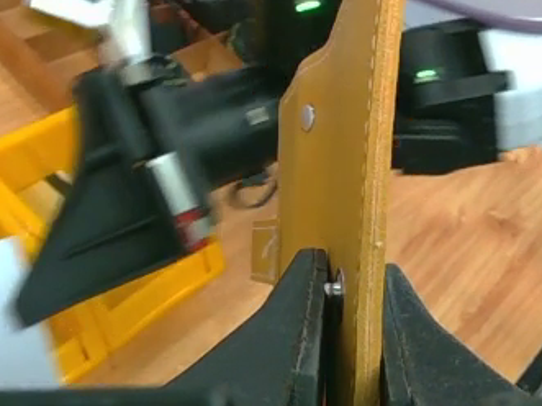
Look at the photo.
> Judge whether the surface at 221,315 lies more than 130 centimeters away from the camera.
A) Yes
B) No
B
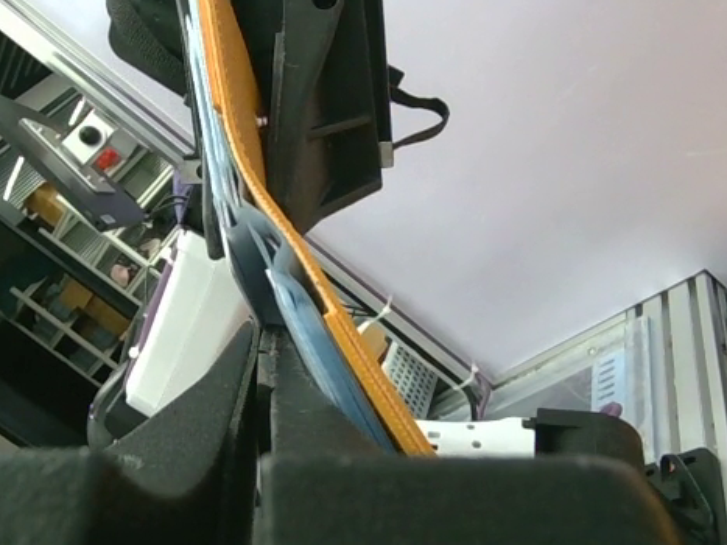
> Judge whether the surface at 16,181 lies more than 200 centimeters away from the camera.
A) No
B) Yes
B
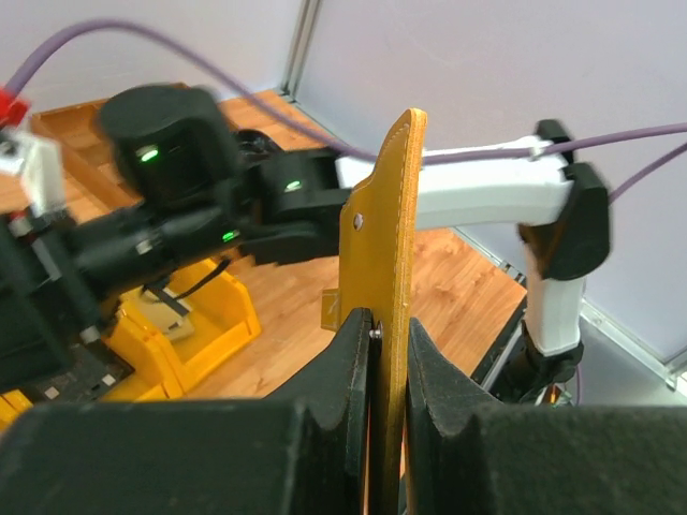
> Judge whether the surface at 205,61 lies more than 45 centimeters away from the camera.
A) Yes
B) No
A
